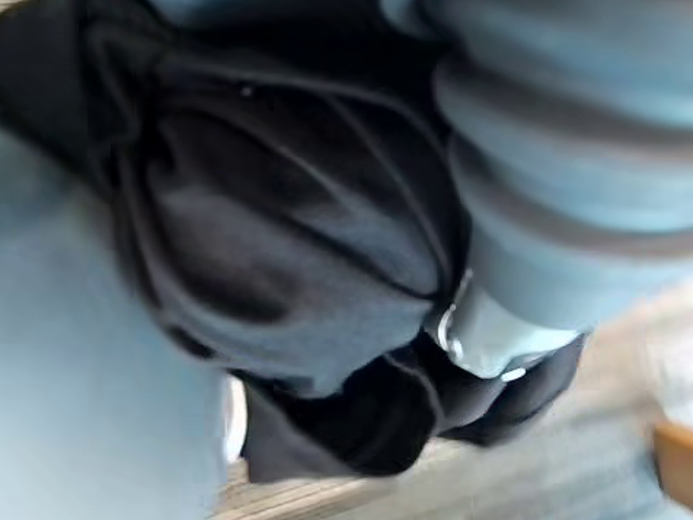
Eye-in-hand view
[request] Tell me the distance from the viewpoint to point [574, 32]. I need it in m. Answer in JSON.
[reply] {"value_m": 0.052}
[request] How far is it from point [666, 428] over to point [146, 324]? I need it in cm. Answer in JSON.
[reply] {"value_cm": 99.1}
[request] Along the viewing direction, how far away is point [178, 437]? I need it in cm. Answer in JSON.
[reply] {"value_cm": 15.2}
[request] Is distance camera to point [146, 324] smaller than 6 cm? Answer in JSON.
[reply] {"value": false}
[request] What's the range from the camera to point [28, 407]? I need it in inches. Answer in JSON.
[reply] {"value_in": 4.6}
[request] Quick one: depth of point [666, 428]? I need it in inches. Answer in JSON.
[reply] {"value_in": 31.8}
